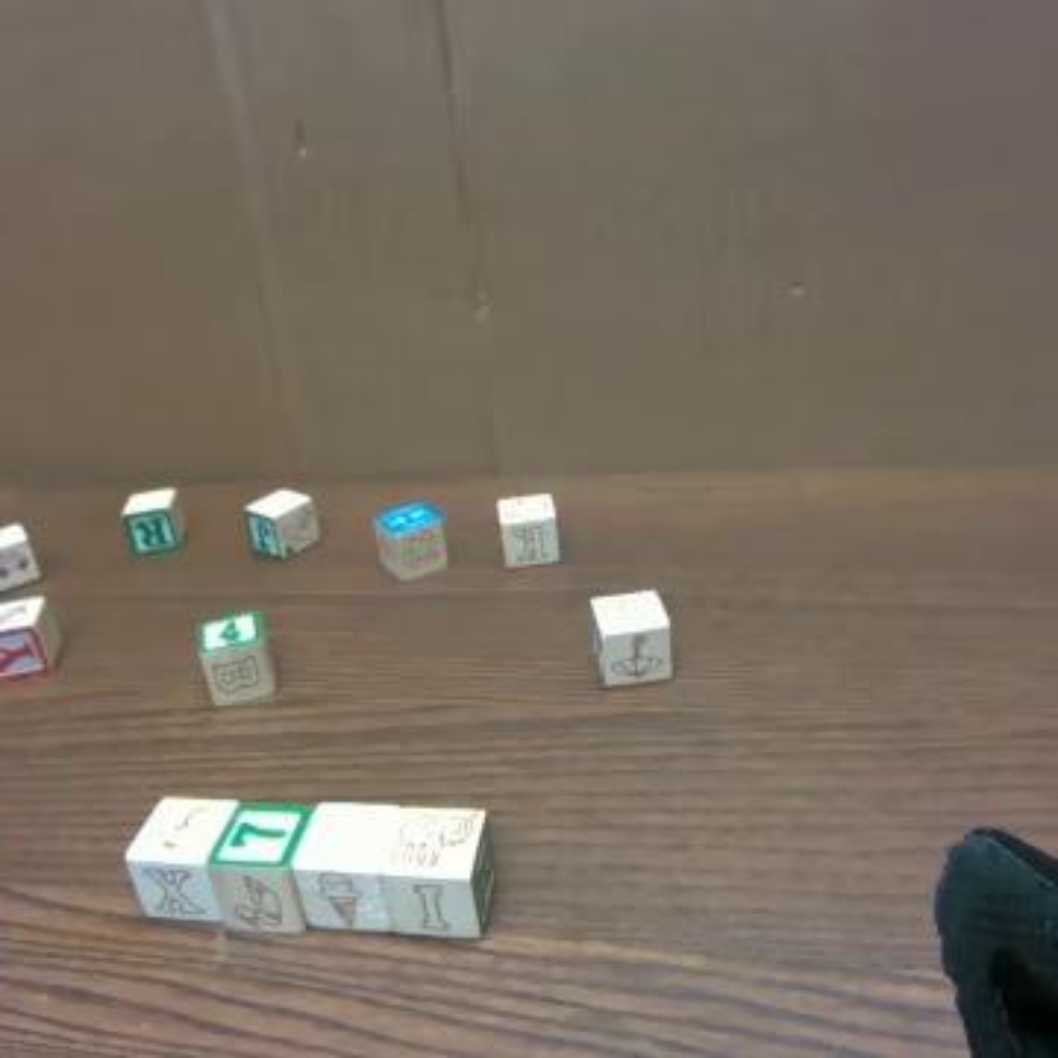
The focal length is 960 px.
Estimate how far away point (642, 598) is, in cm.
42.1
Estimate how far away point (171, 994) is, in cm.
30.2
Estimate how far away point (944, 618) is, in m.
0.434
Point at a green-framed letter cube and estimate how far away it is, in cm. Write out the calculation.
Pixel: (254, 886)
Edges: (254, 931), (264, 802)
Span in pixels = √((264 − 254)² + (931 − 802)²) = 129 px
True span ≈ 4.2 cm
Distance = focal length × true span / span in pixels = 960 × 4.2 / 129 = 31.3 cm
